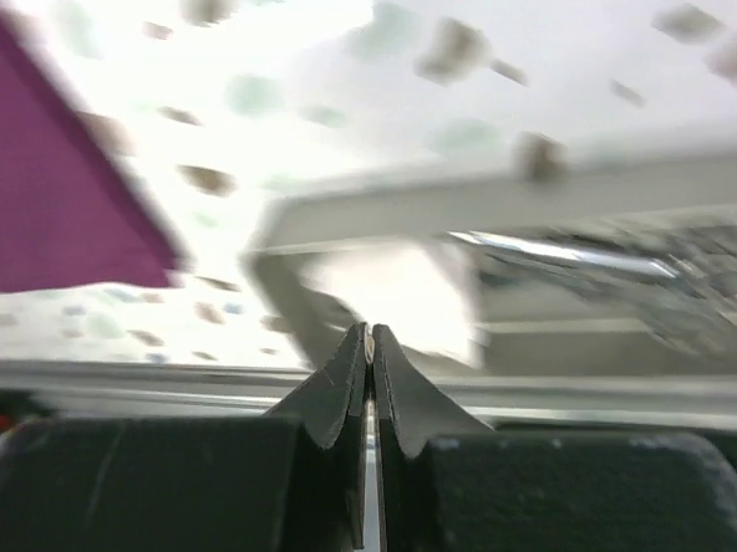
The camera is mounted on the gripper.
### Could you tell me how far apart pixel (137, 368) and pixel (704, 172) really are? A rough figure will do.
About 355mm.

### the depth at pixel (65, 338)? A rough figure will do.
About 342mm.

### What's the distance to pixel (704, 172) from the camera position? A rough figure will do.
Its depth is about 141mm.

### Is pixel (647, 11) nearer the camera than pixel (258, 111) is? (yes/no)
yes

### I want to know how far pixel (258, 111) is from pixel (604, 100). A rough figure will do.
I'd say 111mm.

